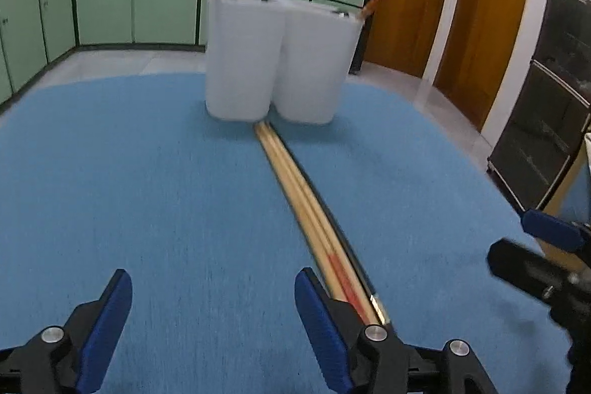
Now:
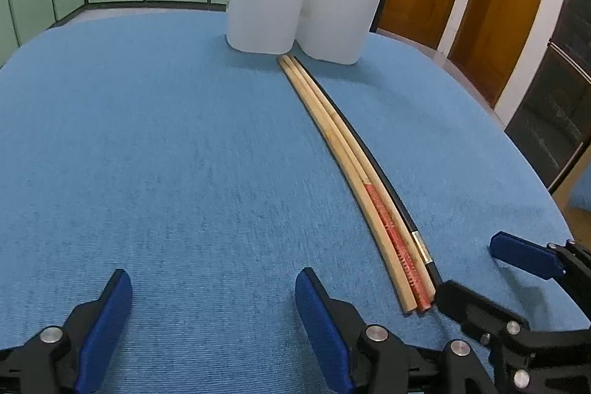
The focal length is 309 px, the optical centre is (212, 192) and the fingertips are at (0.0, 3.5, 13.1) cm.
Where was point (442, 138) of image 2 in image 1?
[414, 191]
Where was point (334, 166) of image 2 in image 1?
[301, 236]
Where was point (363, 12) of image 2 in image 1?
[335, 73]
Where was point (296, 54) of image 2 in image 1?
[272, 119]
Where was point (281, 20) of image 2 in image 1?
[256, 88]
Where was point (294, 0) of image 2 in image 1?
[268, 68]
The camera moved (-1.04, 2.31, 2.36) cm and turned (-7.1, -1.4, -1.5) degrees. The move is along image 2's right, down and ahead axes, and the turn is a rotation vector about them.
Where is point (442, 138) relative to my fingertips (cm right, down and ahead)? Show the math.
Match in image 1: (414, 191)
Lens distortion: too large to triangulate
Depth by eye ≈ 21.2 cm
Right of the camera ≈ 20.2 cm
Down from the camera ≈ -4.8 cm
From the fingertips = (right, down, depth) - fingertips = (20.2, -4.8, 21.2) - (0.0, 3.5, 13.1) = (20.2, -8.3, 8.1) cm
Between the fingers? no
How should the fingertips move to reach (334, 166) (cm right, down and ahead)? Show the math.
Match in image 1: (301, 236)
Lens distortion: too large to triangulate
Depth by eye ≈ 17.5 cm
Right of the camera ≈ 7.3 cm
Down from the camera ≈ -1.6 cm
From the fingertips = (right, down, depth) - fingertips = (7.3, -1.6, 17.5) - (0.0, 3.5, 13.1) = (7.3, -5.1, 4.4) cm
Between the fingers? no
